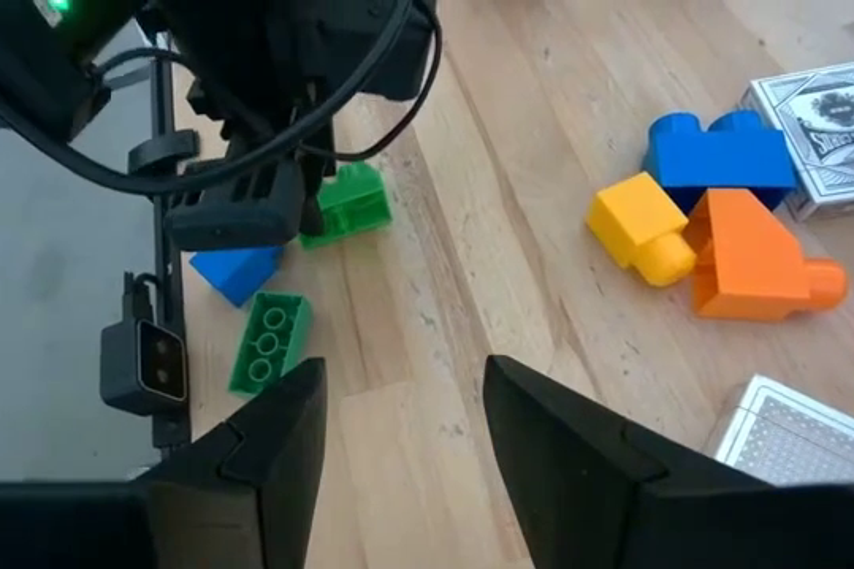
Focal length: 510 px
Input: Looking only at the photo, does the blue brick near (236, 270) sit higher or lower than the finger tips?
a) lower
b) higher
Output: b)
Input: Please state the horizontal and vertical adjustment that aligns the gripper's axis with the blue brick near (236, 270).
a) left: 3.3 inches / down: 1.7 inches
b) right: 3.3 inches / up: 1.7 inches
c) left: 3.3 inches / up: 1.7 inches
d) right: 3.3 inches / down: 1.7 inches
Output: a)
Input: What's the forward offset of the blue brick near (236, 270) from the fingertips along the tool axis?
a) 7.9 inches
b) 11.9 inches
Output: a)
